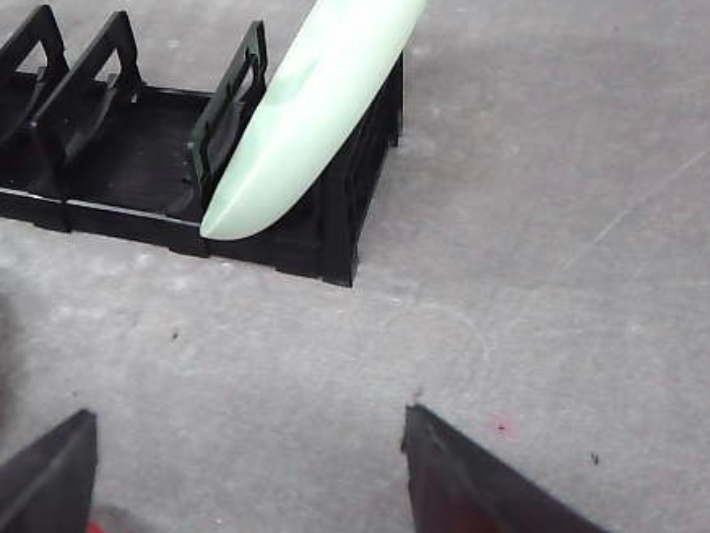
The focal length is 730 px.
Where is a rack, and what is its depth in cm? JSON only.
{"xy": [62, 148], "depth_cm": 39.6}
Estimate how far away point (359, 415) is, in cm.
32.3
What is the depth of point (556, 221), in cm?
37.3
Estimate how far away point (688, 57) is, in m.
0.43
